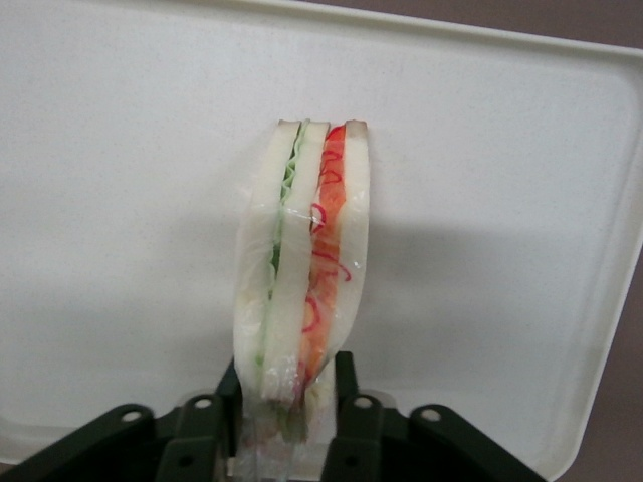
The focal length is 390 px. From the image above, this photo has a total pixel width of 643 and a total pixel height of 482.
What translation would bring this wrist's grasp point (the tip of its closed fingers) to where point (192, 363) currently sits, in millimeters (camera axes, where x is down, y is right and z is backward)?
(18, -67, -71)

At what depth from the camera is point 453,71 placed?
0.659 ft

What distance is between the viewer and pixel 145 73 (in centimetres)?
19.5

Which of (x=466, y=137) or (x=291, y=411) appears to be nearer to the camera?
(x=291, y=411)

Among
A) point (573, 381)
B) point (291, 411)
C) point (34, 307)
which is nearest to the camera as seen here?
point (291, 411)

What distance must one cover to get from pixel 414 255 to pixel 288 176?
0.10m

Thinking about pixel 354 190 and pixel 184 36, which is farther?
pixel 184 36

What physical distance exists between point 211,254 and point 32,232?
0.318ft

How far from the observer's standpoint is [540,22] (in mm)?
197

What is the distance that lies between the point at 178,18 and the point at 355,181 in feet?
0.41

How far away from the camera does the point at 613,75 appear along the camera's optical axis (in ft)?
0.67

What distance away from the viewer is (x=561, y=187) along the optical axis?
217 mm

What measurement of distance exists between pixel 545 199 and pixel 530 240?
2.4 cm

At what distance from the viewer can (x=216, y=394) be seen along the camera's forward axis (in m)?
0.12

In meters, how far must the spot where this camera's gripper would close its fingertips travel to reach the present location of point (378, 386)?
0.10

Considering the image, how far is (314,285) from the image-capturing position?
143mm

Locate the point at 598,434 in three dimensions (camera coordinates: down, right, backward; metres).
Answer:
(0.125, 0.182, -0.258)

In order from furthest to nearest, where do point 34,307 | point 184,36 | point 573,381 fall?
point 573,381
point 34,307
point 184,36

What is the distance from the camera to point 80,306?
223 millimetres

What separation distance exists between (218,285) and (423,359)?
131 millimetres

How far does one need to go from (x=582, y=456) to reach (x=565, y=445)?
0.056 feet

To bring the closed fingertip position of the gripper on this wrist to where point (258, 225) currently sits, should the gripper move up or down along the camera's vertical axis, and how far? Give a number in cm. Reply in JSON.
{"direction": "up", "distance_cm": 6.0}

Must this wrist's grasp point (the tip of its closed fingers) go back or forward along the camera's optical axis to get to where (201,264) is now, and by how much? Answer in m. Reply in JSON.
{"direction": "forward", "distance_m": 0.057}

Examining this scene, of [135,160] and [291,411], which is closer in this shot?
[291,411]

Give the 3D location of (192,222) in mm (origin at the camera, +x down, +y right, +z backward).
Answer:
(-13, -73, -214)

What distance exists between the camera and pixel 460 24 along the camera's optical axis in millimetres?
196

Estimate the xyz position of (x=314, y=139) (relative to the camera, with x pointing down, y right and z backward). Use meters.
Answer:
(-0.051, -0.004, -0.185)
